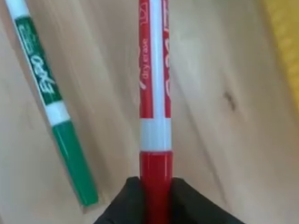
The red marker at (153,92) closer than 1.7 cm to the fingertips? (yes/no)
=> No.
